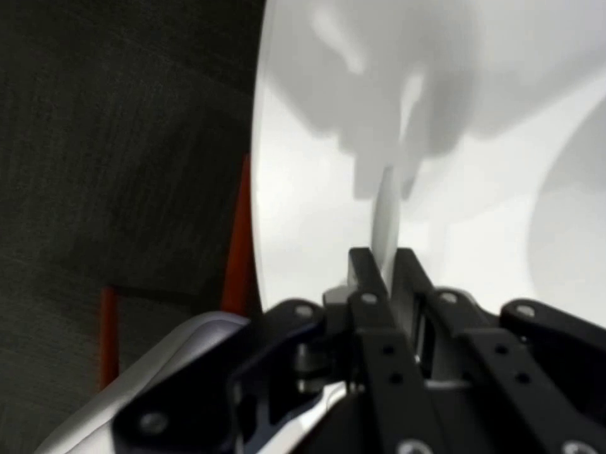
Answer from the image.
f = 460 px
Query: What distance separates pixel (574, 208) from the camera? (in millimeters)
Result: 208 millimeters from the camera.
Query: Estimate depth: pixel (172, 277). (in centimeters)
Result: Somewhere near 107.3 centimeters.
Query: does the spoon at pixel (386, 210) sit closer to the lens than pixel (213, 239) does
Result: yes
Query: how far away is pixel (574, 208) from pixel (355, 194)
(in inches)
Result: About 3.9 inches, straight-line.
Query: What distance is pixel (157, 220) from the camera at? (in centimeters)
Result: Its depth is about 100.1 centimeters.
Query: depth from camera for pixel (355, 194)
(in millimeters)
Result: 201 millimeters.
